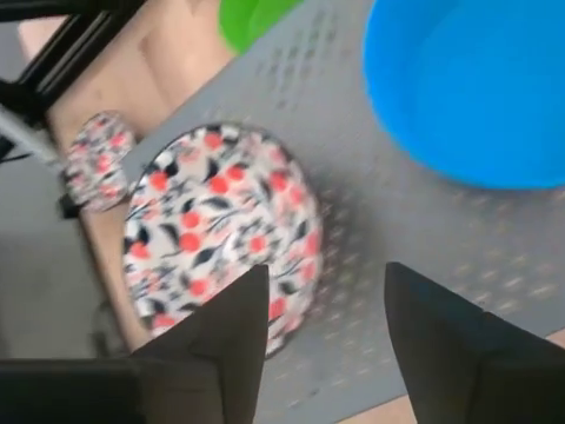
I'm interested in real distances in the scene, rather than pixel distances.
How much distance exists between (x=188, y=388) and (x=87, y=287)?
0.595 meters

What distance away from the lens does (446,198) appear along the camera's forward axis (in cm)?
19.4

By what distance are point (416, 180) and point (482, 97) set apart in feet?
0.167

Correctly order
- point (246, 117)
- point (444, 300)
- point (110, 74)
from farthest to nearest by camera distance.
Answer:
point (110, 74) → point (246, 117) → point (444, 300)

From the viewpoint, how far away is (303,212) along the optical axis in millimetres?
177

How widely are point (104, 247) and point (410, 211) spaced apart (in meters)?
0.445

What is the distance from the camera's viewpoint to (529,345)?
6.2 cm

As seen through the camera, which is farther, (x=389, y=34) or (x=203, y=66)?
(x=203, y=66)

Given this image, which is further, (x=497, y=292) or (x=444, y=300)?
(x=497, y=292)

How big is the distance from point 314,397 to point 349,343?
0.038 meters

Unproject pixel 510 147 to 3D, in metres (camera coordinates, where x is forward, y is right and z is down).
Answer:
(0.168, 0.103, -0.029)

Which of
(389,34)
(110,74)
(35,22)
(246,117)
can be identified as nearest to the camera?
(389,34)

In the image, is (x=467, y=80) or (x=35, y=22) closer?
(x=467, y=80)

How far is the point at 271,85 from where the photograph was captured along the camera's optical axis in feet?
0.819

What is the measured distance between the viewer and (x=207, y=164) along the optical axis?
0.709ft

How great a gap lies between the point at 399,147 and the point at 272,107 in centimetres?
8.7

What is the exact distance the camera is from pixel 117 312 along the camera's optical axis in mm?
499

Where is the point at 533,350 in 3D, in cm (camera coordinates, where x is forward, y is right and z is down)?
(6.0, 4.1, 2.3)

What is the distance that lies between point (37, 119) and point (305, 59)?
0.524 metres

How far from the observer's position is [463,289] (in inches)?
7.33

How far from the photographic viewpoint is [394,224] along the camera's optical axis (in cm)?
20.5

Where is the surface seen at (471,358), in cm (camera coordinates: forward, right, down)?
(6.3, 3.2, 2.5)

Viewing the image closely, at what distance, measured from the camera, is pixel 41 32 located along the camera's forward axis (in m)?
0.608
